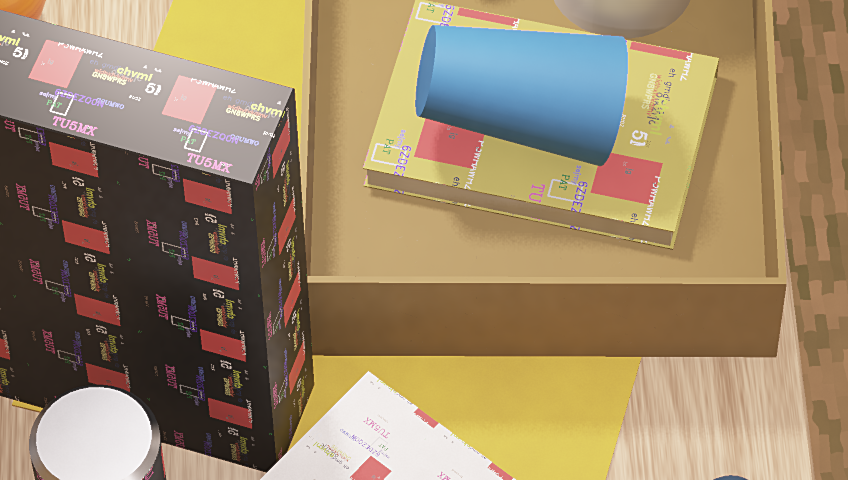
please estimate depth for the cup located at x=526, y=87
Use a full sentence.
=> Relative to the camera, the cup located at x=526, y=87 sits at a depth of 2.00 m.
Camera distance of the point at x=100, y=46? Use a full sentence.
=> From where the picture was taken, the point at x=100, y=46 is about 1.79 m away.
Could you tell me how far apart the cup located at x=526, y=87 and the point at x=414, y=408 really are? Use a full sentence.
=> A string stretched from the cup located at x=526, y=87 to the point at x=414, y=408 would measure 0.19 m.
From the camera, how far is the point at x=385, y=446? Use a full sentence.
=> The depth of the point at x=385, y=446 is 1.95 m.
